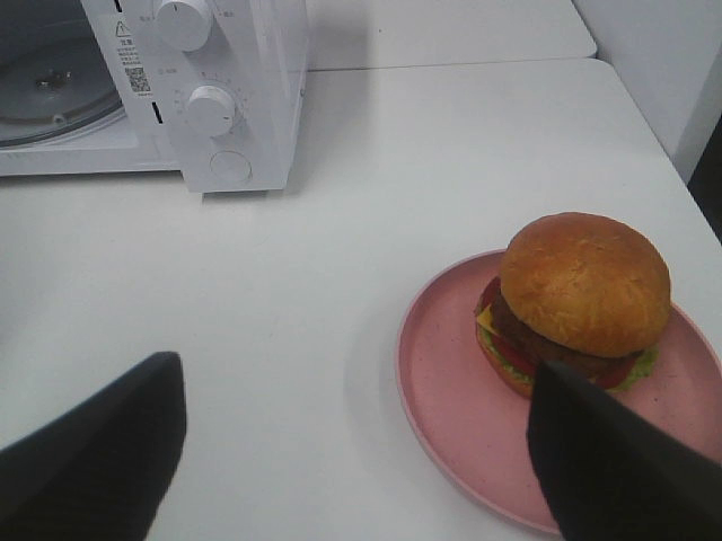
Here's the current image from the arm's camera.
lens-to-pink plate at (451, 399) distance = 36.5 centimetres
offset from gripper axis to the pink plate at (451, 399) = Right: 6.2 centimetres / down: 14.8 centimetres
